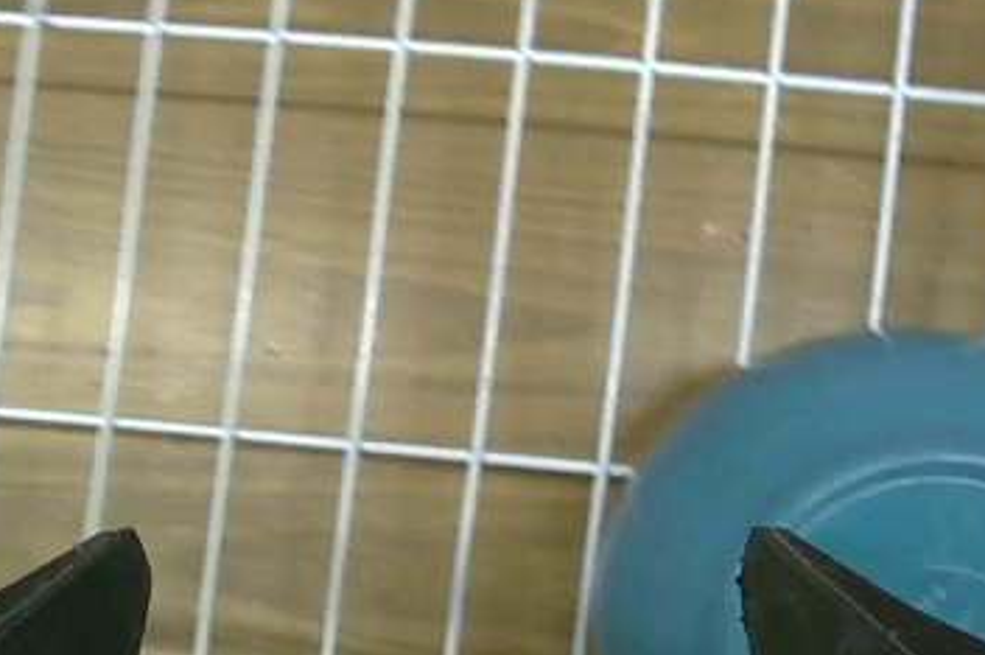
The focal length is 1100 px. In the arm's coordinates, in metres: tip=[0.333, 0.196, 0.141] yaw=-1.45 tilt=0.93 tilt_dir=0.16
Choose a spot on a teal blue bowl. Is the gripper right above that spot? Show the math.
Teal blue bowl: at (952, 466)
Spot straight below the gripper: (484, 522)
Error right in the image ≈ 0.080 m
Error up in the image ≈ 0.011 m
Image right, in the arm's axes = (cos(yaw), sin(yaw)) = (cos(-1.45), sin(-1.45)) = (0.121, -0.993)
Image up, in the arm's axes = (-sin(yaw), cos(yaw)) = (0.993, 0.121)
Move = error right × image right + error up × image up = 0.080 × (0.121, -0.993) + 0.011 × (0.993, 0.121) = (0.021, -0.078) m
New position = tip + move = (0.333, 0.196) + (0.021, -0.078) = (0.354, 0.118) m
Distance to move = √(0.021² + (-0.078)²) = 0.081 m
Lined up (within 0.02 m)? 0.081 ≥ 0.02, so no
